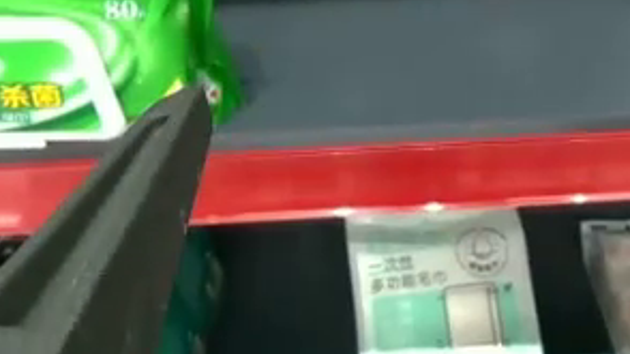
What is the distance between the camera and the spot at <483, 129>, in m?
0.354 m
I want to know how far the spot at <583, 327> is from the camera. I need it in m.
0.699 m
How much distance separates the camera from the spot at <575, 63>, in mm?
388 mm
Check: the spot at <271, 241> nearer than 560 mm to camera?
No
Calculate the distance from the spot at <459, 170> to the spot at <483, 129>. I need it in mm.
24 mm
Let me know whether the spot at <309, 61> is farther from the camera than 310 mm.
Yes
